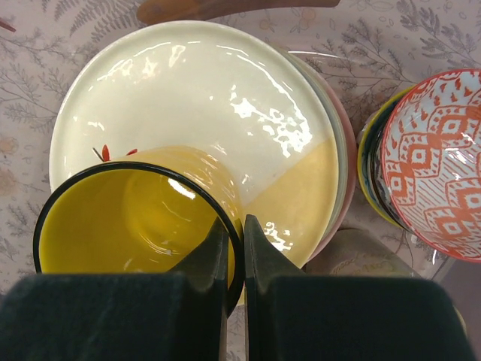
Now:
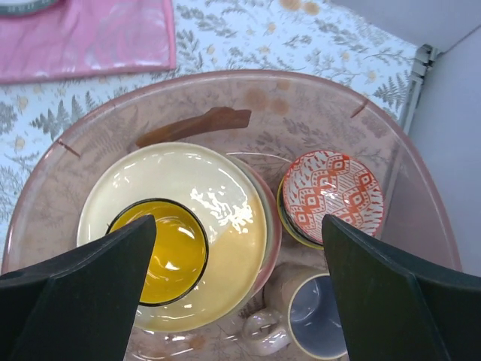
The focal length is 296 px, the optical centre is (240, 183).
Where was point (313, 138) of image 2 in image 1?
[442, 40]
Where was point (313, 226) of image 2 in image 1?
[411, 200]
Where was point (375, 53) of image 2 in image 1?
out of view
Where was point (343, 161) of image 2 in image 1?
out of view
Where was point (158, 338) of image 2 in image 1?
hidden
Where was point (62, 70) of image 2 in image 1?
out of view
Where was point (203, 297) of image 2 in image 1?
hidden
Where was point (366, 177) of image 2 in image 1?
out of view
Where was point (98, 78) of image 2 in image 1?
out of view
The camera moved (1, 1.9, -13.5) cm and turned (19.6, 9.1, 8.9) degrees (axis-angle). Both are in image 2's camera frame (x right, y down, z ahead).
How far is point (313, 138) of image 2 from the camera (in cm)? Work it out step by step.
In image 1: (442, 40)
Lens distortion: small
Corrected for the turn = (442, 40) rotated by (-19.6, -9.1, -8.9) degrees = (351, 137)
Shift in x = 351 − 313 = 38 px
Pixels from centre = 351 − 240 = 111 px
Depth = (focal length × move right − pixels from centre × move ahead) / shift = (296 × 1 − 111 × (-13.5)) / 38 = (296 − (-1498.5)) / 38 = 1794.5 / 38 = 47.2 cm
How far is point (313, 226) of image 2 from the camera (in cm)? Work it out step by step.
In image 1: (411, 200)
Lens distortion: small
Corrected for the turn = (411, 200) rotated by (-19.6, -9.1, -8.9) degrees = (370, 278)
Shift in x = 370 − 313 = 57 px
Pixels from centre = 370 − 240 = 130 px
Depth = (focal length × move right − pixels from centre × move ahead) / shift = (296 × 1 − 130 × (-13.5)) / 57 = (296 − (-1755)) / 57 = 2051 / 57 = 36.0 cm
